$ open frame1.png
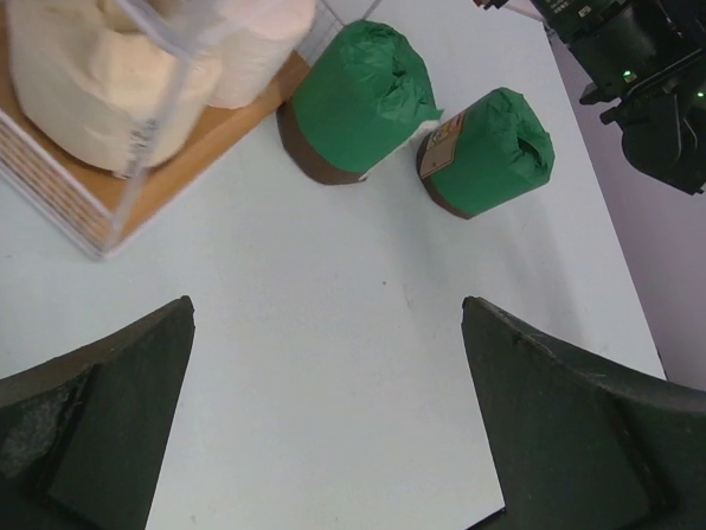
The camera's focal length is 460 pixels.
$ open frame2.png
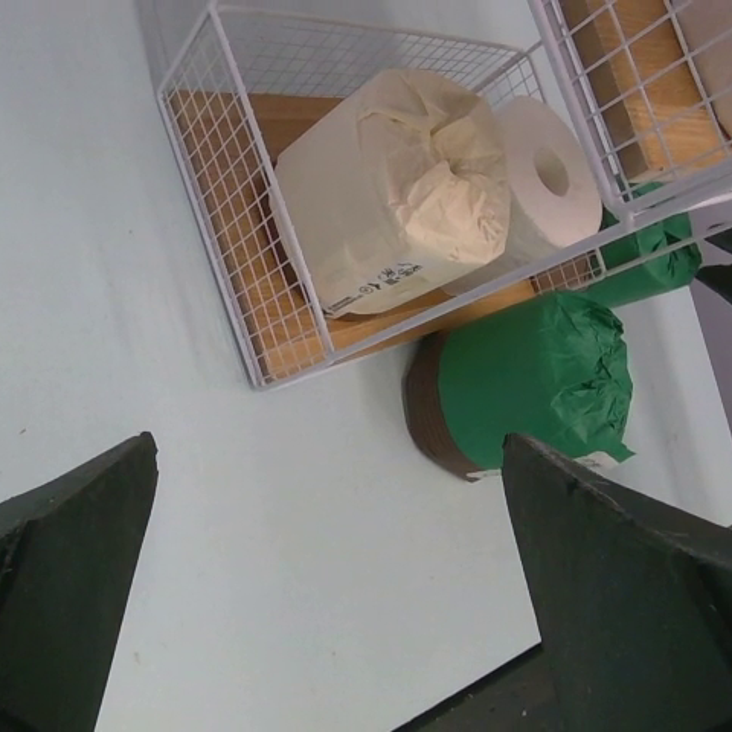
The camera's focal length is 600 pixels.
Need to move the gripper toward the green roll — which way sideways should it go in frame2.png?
right
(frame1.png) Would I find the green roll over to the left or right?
right
